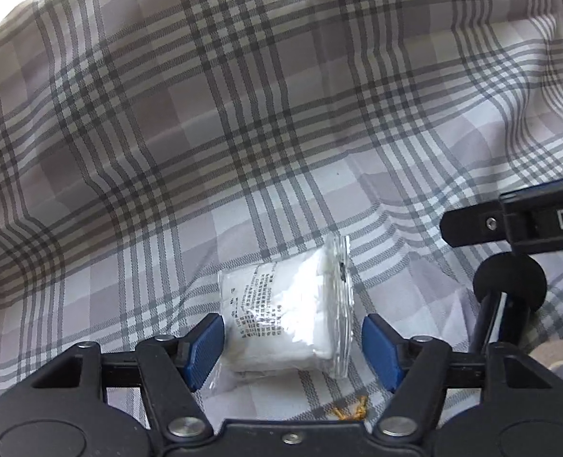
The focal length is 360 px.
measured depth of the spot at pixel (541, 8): 230 mm.
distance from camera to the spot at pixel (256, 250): 214 mm.
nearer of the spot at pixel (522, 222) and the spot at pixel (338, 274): The spot at pixel (522, 222).
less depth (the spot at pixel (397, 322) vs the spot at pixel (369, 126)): The spot at pixel (397, 322).
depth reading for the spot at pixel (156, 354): 90 mm.
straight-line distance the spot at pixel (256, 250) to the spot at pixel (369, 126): 123 mm.
